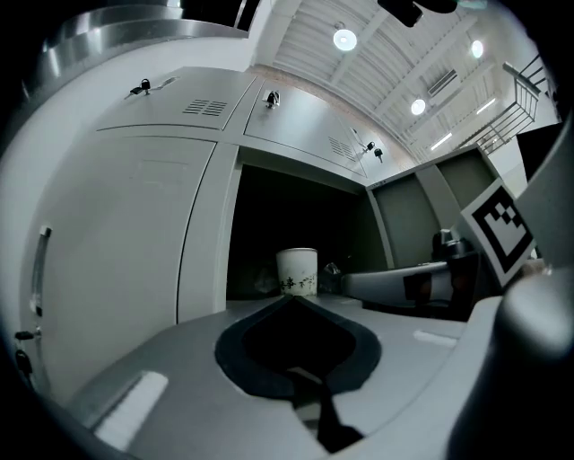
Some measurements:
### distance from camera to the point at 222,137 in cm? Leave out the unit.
15.8

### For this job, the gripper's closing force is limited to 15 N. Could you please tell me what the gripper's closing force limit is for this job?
15 N

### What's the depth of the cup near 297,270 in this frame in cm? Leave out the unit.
19.5

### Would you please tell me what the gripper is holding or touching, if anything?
The gripper does not appear to be holding anything.

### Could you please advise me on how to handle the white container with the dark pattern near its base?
Please grip it gently around its sides and keep it upright in case there is something inside.

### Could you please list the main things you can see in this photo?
Metal lockers, keys, a white cup-like container, ceiling lights, a black-and-white marker

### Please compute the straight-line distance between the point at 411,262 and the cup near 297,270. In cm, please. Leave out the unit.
19.2

